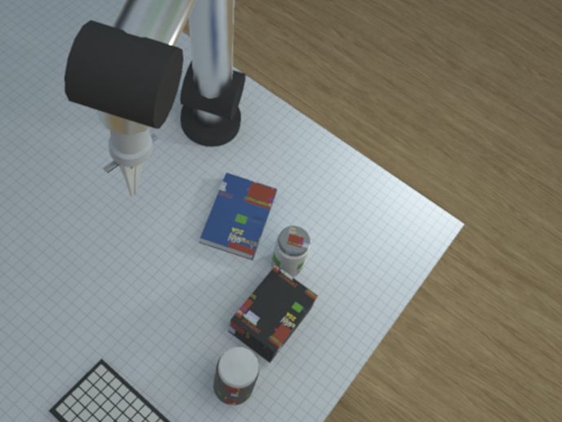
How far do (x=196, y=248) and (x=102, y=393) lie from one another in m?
0.351

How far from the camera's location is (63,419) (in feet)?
4.117

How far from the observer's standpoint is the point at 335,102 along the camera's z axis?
2667 millimetres

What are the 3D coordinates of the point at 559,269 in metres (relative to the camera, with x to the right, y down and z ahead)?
(0.962, 0.202, 2.439)

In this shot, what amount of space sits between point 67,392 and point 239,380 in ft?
1.070

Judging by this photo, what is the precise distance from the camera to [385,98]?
8.890 ft

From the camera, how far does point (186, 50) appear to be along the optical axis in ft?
5.683

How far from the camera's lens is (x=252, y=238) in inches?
58.07

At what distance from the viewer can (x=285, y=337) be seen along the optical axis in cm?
133.1

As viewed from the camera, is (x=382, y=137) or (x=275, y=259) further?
(x=382, y=137)

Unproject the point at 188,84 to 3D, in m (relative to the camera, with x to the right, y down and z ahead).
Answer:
(-0.195, -0.266, 1.478)

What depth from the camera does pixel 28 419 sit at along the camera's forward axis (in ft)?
4.132

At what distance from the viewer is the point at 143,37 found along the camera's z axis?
856mm

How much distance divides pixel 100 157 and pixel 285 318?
0.560 meters

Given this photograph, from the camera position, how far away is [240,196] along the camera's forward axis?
152.2 centimetres

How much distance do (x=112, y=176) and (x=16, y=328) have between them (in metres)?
0.384

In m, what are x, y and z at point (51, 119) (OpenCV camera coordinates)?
(-0.521, -0.208, 1.580)

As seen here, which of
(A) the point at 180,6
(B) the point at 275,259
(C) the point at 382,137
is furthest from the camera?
(C) the point at 382,137

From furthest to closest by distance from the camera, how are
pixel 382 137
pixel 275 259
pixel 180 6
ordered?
pixel 382 137
pixel 275 259
pixel 180 6

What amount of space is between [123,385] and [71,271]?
0.265 metres

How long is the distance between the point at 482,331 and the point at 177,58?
1715 mm
